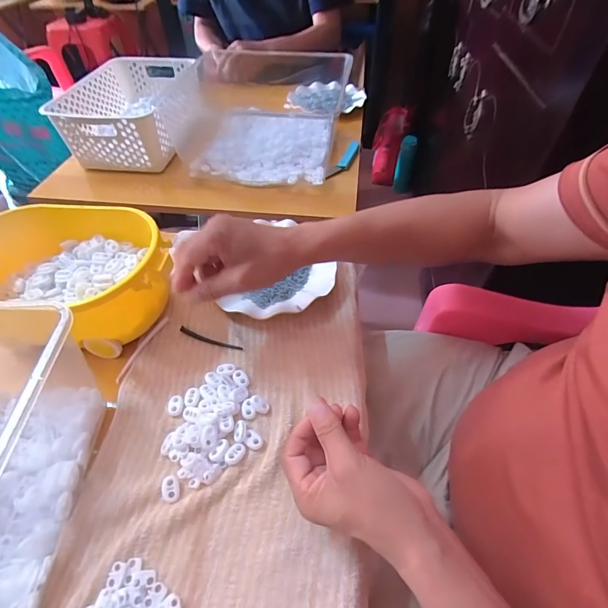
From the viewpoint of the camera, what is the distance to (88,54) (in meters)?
1.737

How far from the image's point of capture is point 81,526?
31.1 centimetres

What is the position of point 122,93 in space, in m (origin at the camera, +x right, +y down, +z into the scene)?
(-0.410, -0.477, 0.816)

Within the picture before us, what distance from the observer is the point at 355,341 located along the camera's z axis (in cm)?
48.6

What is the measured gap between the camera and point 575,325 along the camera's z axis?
475 mm

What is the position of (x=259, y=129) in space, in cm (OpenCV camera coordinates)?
(-9.5, -37.5, 77.5)

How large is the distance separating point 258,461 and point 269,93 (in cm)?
101.6

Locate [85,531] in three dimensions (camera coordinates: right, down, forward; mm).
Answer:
(-187, 195, 309)

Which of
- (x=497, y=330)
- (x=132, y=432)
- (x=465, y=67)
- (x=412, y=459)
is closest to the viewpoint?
(x=132, y=432)

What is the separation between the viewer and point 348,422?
325 mm

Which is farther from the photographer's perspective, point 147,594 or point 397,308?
point 397,308

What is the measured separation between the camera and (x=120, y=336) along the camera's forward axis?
0.410m

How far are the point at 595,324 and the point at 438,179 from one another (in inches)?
56.02

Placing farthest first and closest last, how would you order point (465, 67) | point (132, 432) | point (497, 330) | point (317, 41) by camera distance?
1. point (317, 41)
2. point (465, 67)
3. point (497, 330)
4. point (132, 432)

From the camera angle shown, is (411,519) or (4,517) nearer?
(411,519)

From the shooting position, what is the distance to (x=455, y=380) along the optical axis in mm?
450

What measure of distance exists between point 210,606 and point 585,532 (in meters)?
0.274

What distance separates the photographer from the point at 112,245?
1.522 feet

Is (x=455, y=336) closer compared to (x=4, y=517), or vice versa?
(x=4, y=517)

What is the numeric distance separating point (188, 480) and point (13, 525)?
5.71 inches

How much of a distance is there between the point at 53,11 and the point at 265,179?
89.11 inches

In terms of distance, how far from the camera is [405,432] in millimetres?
438

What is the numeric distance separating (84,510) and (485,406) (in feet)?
1.251
